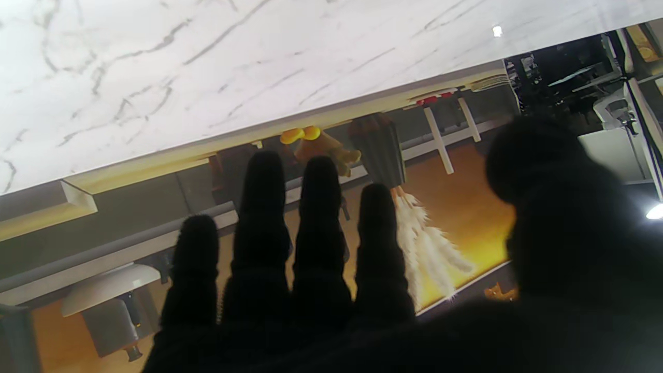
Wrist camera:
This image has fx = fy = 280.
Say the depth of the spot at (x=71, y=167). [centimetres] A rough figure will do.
29 centimeters.

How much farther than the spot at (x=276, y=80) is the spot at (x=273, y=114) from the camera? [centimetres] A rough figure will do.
9 centimeters.

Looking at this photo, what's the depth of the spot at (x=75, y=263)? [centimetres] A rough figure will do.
48 centimeters.

